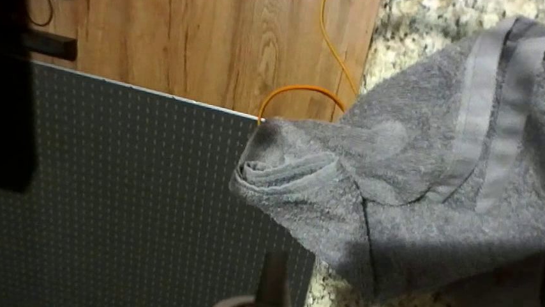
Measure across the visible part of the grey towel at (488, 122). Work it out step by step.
Physical span ≈ 16.5 cm
Opposite edges: (482, 271), (493, 29)
Span in pixels = sqrt((493 - 482)^2 + (271 - 29)^2) = 242 px
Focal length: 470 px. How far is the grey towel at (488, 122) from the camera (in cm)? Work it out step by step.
Depth = focal length * physical span / span in pixels = 470 * 16.5 / 242 = 32.0 cm
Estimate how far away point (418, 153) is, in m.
0.326
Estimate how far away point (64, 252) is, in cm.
143.6
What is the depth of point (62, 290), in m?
1.490
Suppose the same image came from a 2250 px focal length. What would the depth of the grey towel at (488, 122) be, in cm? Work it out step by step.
Depth = focal length * physical span / span in pixels = 2250 * 16.5 / 242 = 153.4 cm
